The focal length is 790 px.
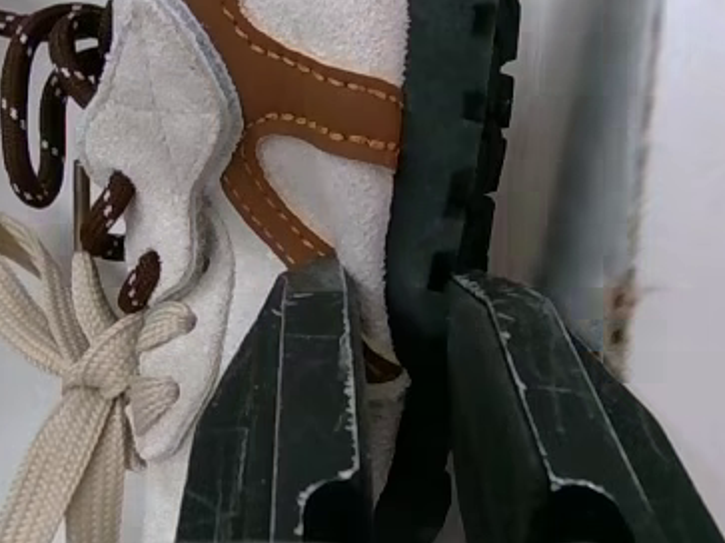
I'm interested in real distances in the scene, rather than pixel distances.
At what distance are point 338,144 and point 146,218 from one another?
0.035 m

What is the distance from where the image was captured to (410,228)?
0.101 meters

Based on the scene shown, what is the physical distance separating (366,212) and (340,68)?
0.062ft

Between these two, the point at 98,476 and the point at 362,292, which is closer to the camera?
the point at 362,292

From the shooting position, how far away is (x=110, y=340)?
12.3 cm

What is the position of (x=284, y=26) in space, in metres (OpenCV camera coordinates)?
(-0.010, -0.032, 0.103)

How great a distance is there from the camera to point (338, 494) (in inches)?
2.46

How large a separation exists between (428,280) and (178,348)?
0.042 meters

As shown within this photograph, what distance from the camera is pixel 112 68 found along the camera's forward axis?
0.368 feet

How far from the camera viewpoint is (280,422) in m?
0.067

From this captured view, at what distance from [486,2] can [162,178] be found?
0.169ft

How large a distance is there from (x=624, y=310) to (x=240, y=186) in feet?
0.176

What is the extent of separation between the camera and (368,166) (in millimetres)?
102

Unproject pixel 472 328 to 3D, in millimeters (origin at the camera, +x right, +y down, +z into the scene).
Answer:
(12, 6, 91)

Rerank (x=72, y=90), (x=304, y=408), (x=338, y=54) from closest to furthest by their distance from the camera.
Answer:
(x=304, y=408), (x=338, y=54), (x=72, y=90)

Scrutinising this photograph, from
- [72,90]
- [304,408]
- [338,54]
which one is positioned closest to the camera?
[304,408]

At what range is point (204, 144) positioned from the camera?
0.355 ft

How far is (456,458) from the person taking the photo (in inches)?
3.73

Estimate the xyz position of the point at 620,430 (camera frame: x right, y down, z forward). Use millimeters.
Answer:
(22, 14, 70)

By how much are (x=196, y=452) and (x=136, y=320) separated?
59 millimetres

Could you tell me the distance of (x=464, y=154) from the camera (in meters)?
0.099

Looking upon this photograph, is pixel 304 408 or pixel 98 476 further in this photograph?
pixel 98 476

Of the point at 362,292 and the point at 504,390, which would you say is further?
the point at 362,292
